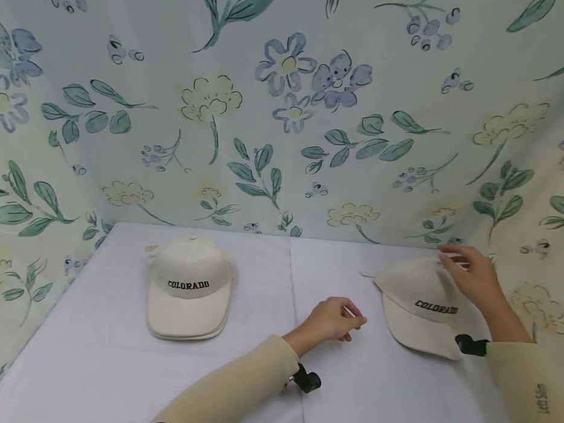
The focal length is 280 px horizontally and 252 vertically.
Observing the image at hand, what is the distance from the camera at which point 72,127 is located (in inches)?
22.26

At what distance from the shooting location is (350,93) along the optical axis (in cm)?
55.3

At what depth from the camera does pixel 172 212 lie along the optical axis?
0.747 metres

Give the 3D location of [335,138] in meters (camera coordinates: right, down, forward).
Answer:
(0.111, -0.173, 0.621)

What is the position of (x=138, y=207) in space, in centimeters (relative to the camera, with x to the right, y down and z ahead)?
(-39.1, -1.1, 73.8)

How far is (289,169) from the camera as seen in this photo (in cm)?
67.3

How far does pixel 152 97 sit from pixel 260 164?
270mm

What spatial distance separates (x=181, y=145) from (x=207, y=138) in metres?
0.066

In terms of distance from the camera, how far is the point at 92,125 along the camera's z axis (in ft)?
1.868

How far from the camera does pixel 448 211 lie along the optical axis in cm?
77.0

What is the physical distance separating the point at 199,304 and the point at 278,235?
329mm

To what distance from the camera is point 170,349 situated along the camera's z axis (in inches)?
21.23

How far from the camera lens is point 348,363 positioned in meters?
0.590

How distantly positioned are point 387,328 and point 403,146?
433 mm

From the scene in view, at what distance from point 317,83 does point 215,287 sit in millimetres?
484

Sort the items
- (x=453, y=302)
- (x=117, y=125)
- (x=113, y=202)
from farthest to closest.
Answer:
(x=113, y=202) → (x=453, y=302) → (x=117, y=125)

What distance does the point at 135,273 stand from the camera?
0.641m

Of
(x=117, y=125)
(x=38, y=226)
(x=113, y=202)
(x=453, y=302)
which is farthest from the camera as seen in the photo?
(x=113, y=202)

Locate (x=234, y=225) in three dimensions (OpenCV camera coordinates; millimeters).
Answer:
(-134, 45, 790)

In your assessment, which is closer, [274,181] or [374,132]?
[374,132]

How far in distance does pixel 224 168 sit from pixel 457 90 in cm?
48.4

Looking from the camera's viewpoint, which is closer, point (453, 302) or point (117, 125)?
point (117, 125)

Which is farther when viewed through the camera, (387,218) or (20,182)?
(387,218)
